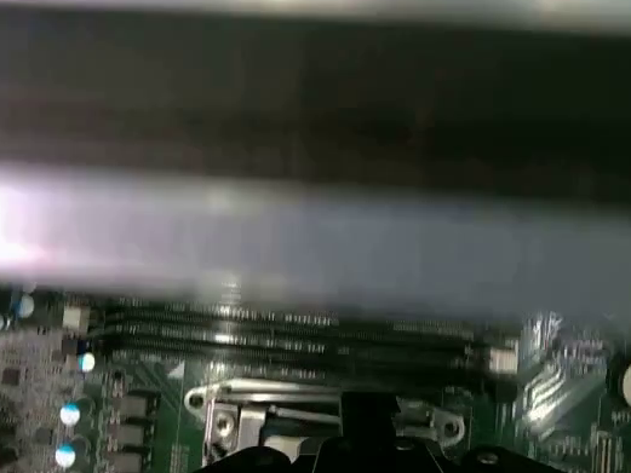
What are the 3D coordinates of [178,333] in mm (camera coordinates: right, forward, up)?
(-52, 185, -37)

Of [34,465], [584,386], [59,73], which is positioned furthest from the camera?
[59,73]

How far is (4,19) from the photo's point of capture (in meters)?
0.22

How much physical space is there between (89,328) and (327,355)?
8.7cm

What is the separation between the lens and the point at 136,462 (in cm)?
17.9

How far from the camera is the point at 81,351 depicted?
0.574 ft

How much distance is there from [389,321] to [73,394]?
0.13m

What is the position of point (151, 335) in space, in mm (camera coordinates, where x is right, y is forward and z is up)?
(-62, 186, -38)

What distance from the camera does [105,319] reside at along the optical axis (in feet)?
0.59

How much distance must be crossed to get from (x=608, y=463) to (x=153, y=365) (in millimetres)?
171

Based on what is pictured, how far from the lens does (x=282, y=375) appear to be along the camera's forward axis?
18.0 centimetres

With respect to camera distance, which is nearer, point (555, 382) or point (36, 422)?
point (555, 382)

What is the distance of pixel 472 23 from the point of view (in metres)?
0.21

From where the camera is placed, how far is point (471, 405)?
173mm

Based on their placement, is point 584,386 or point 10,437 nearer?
point 584,386

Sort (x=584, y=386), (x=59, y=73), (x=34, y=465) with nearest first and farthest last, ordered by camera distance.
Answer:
(x=584, y=386), (x=34, y=465), (x=59, y=73)

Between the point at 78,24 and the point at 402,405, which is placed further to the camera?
the point at 78,24

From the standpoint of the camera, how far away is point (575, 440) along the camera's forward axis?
169 mm

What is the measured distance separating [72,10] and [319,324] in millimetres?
183

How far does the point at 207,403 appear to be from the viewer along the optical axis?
0.596 feet

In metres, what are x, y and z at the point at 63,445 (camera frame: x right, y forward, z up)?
(-0.093, 0.181, -0.078)

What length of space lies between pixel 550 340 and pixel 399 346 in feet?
0.18

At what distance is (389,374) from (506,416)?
1.79 inches
